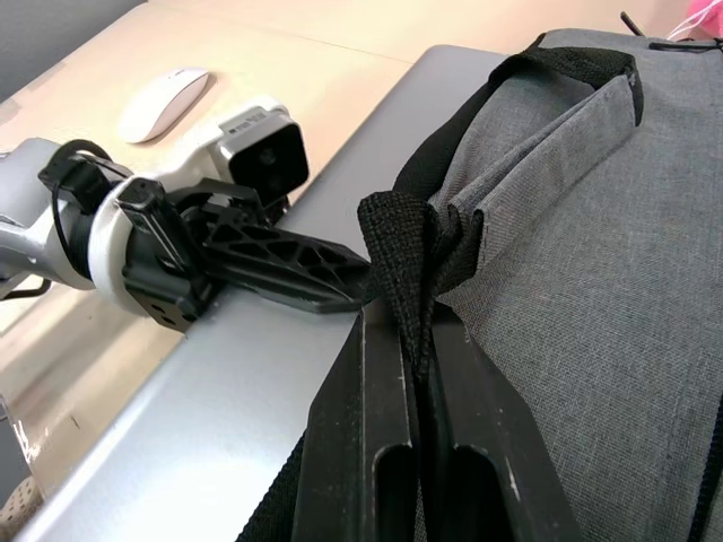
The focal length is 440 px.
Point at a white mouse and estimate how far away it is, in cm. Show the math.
Pixel: (170, 95)
Opposite edges: (123, 140), (195, 68)
Apparent size = √((195 - 123)² + (140 - 68)²) = 102 px
Real size ≈ 10.4 cm
Distance from the camera = focal length · real size / apparent size = 440 · 10.4 / 102 = 44.9 cm
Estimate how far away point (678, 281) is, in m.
0.106
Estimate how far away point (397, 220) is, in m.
0.086
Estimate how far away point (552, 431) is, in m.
0.090
